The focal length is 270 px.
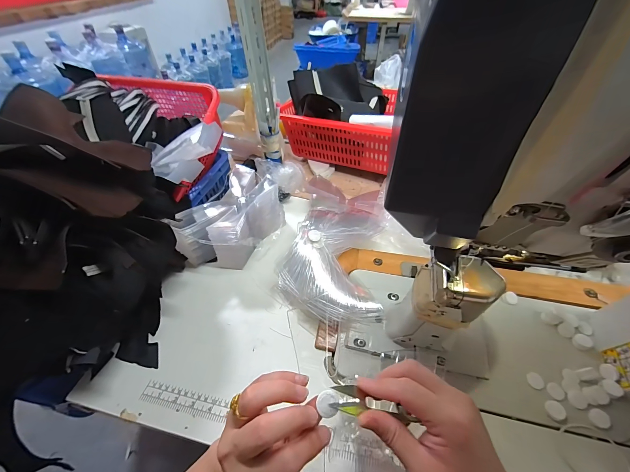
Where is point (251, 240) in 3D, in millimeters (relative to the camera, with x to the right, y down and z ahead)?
(-124, 8, 528)

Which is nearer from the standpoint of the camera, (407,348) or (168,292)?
(407,348)

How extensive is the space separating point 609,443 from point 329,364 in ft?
1.141

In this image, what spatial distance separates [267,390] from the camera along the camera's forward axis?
0.678 ft

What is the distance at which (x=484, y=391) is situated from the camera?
0.372m

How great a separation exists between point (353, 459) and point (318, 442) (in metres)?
0.148

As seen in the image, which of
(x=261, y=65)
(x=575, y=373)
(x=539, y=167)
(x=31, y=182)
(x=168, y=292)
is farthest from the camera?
(x=261, y=65)

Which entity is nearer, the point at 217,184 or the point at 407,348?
the point at 407,348

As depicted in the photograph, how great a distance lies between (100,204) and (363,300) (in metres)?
0.393

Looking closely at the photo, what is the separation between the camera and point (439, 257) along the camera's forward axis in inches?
10.08

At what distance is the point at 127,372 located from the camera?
39.6cm

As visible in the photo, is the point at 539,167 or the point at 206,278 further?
the point at 206,278

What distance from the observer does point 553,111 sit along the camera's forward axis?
10.8cm

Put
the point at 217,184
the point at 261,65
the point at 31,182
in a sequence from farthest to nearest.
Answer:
the point at 217,184 > the point at 261,65 > the point at 31,182

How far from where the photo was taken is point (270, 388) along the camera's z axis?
20.8 cm

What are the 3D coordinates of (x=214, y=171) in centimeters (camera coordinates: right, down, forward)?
(-24.2, -15.7, 65.7)

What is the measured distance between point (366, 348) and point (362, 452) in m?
0.122

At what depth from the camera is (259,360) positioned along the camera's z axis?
40.6cm

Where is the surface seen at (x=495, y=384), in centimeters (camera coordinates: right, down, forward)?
(24.7, 20.3, 37.2)

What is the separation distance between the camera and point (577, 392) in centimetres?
35.7

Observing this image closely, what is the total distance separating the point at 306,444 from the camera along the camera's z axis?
0.199 m

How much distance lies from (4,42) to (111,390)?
7.140 feet

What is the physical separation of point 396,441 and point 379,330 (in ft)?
0.693
